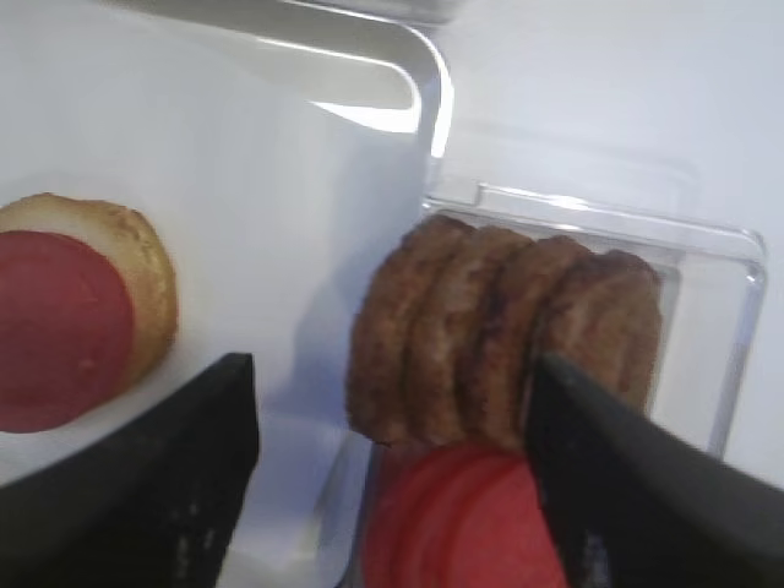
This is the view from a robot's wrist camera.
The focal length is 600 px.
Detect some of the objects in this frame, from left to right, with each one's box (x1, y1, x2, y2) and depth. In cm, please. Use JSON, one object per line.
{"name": "red tomato slice", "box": [0, 232, 134, 432], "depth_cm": 24.7}
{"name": "brown burger patty", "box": [347, 216, 474, 443], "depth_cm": 19.9}
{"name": "red tomato slice", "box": [361, 445, 488, 588], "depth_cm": 22.7}
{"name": "red tomato slice", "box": [391, 452, 517, 588], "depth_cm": 22.7}
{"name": "brown burger patty", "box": [403, 227, 532, 445], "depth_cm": 19.8}
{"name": "clear plastic container", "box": [423, 179, 766, 457], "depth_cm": 28.0}
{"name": "red tomato slice", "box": [437, 461, 567, 588], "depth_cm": 24.0}
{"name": "brown burger patty", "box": [459, 236, 590, 450], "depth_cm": 20.6}
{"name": "brown burger patty", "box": [538, 251, 662, 408], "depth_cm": 22.8}

